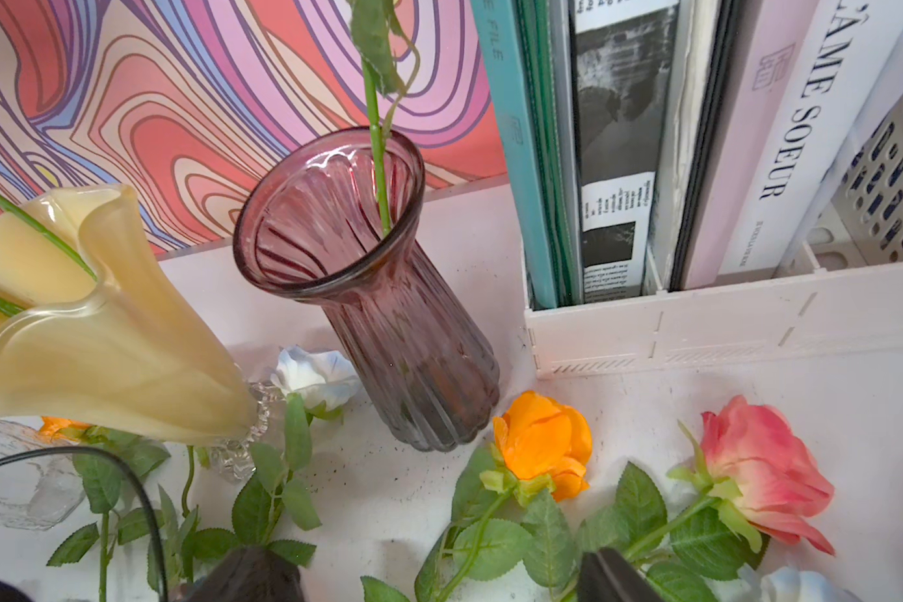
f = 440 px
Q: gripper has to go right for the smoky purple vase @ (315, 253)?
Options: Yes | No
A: No
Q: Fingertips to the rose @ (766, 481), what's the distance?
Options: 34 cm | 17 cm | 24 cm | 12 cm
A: 24 cm
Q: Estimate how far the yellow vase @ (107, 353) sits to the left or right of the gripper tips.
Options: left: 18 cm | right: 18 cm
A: left: 18 cm
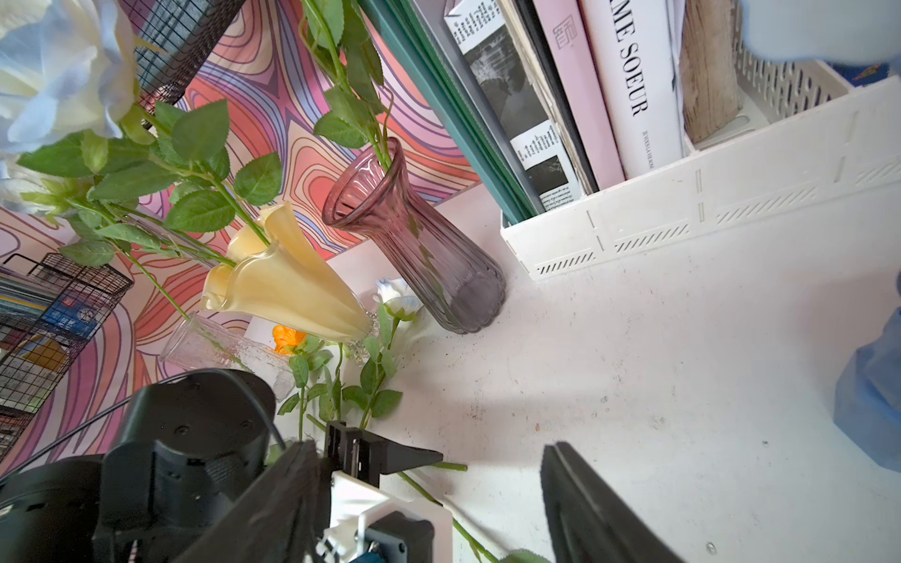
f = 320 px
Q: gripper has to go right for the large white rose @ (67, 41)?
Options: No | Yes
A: No
